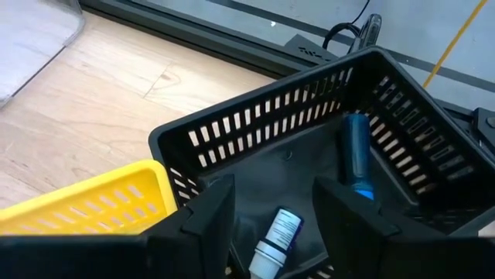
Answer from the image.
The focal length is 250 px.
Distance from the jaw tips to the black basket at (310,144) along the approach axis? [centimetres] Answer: about 7.9 cm
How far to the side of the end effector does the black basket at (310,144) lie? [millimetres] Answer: 35 mm to the right
